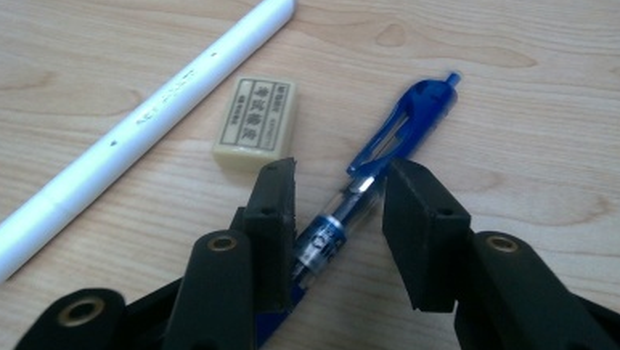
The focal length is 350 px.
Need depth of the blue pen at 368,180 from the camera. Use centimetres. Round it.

10 centimetres.

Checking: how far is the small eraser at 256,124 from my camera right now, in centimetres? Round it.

11 centimetres.

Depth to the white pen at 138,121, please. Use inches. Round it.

5 inches.

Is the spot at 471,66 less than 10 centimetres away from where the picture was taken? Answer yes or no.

No.

